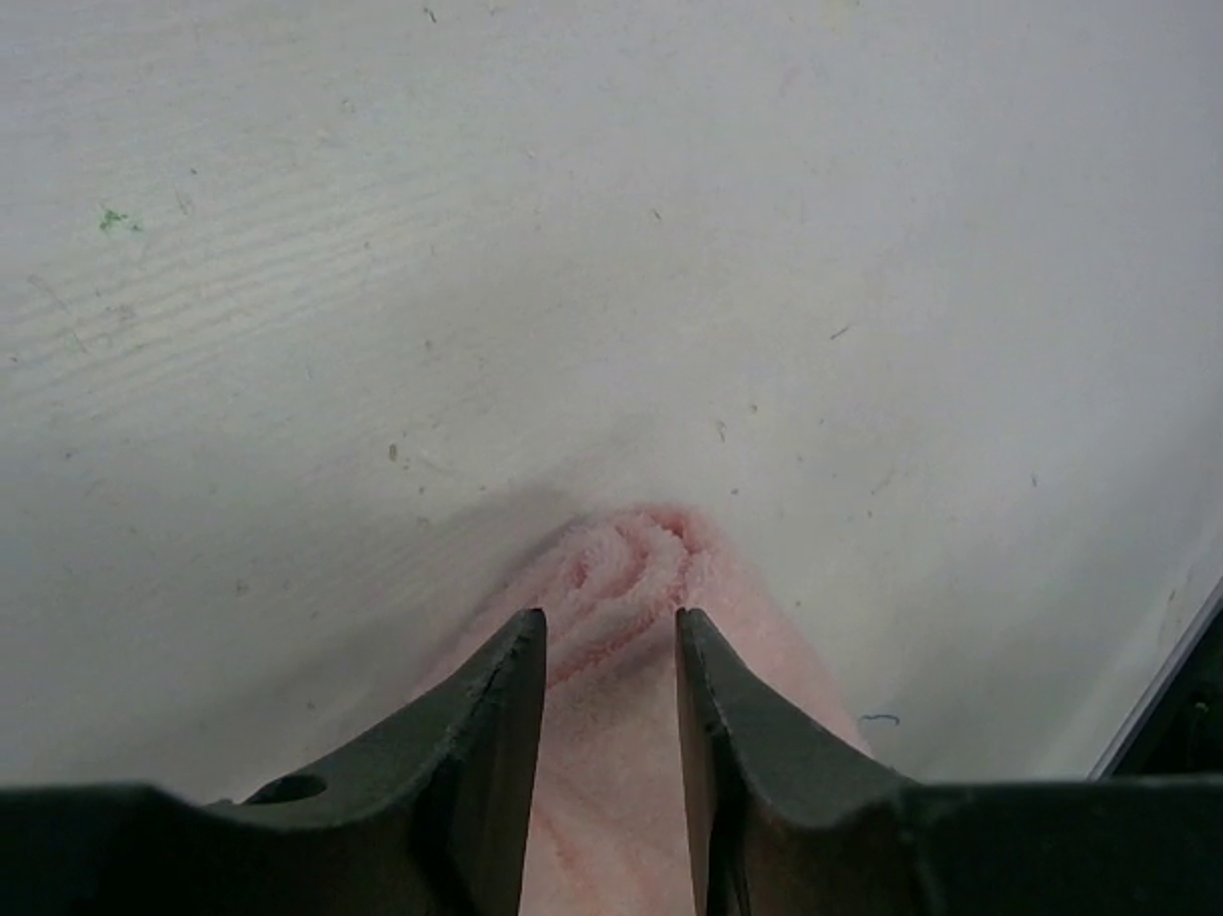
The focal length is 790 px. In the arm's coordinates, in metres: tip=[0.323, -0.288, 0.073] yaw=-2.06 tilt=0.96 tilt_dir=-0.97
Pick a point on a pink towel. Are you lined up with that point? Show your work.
Pink towel: pixel (609, 872)
Going straight down, the gripper lands at: (486, 577)
Offset right in the image ≈ 0.019 m
Offset up in the image ≈ -0.070 m
Image right, in the arm's axes = (cos(yaw), sin(yaw)) = (cos(-2.06), sin(-2.06)) = (-0.470, -0.883)
Image up, in the arm's axes = (-sin(yaw), cos(yaw)) = (0.883, -0.470)
Move = offset right × image right + offset up × image up = 0.019 × (-0.470, -0.883) + (-0.070) × (0.883, -0.470) = (-0.071, 0.016) m
Goal = tip + move = (0.323, -0.288) + (-0.071, 0.016) = (0.252, -0.272) m
Length of the move = √((-0.071)² + 0.016²) = 0.073 m
Lined up (within 0.02 m)? 0.073 ≥ 0.02, so no
